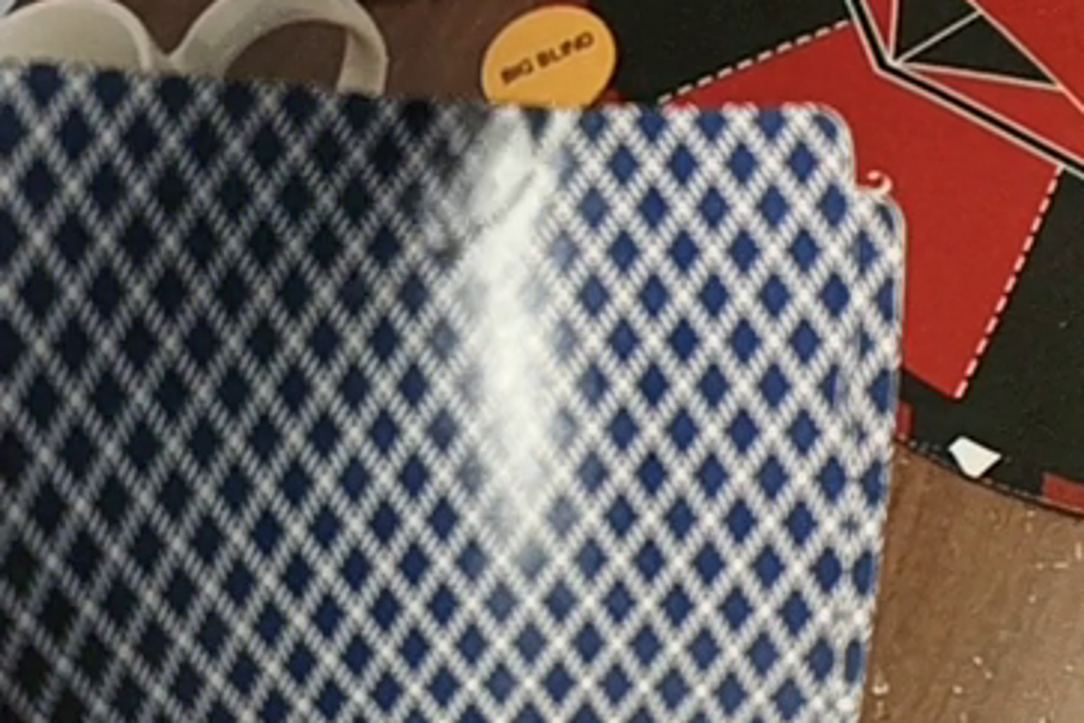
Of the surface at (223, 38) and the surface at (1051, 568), the surface at (223, 38) is higher.
